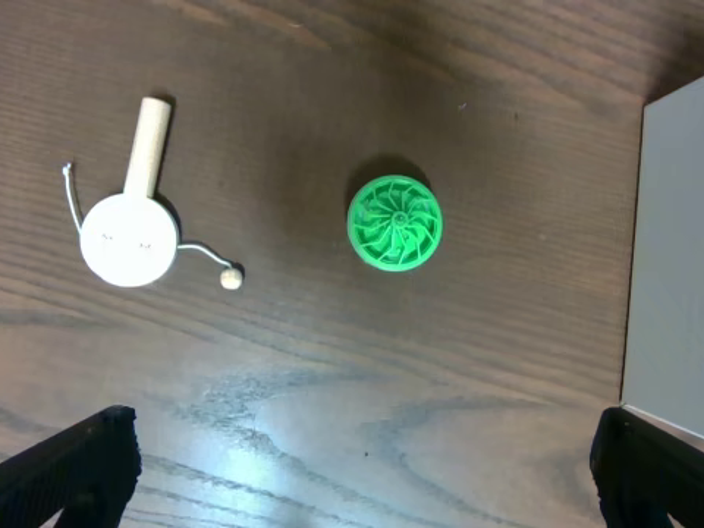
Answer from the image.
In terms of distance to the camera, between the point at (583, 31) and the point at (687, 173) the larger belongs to the point at (583, 31).
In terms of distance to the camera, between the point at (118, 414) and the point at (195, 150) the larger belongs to the point at (195, 150).
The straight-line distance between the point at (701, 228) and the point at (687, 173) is 3 cm.
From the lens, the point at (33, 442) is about 26 cm away.
